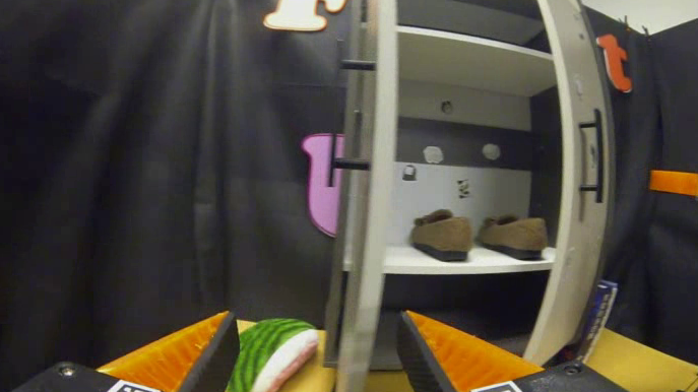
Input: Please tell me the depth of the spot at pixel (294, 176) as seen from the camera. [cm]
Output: Approximately 81.3 cm
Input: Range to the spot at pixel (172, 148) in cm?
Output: Approximately 63.4 cm
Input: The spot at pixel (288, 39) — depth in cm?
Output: Approximately 77.2 cm
